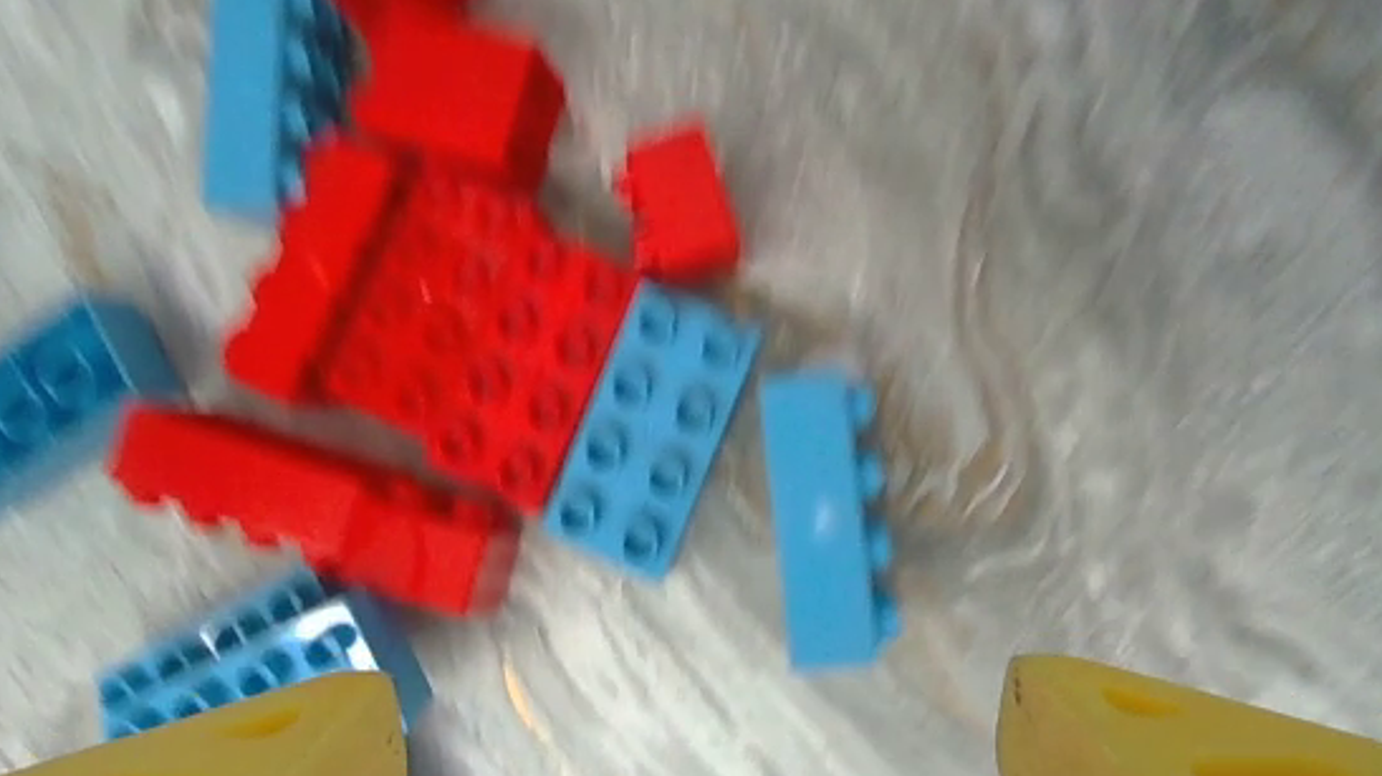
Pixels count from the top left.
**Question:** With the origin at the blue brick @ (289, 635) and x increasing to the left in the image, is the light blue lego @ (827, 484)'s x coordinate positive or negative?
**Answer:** Negative.

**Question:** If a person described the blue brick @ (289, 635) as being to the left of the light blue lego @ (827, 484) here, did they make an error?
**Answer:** No.

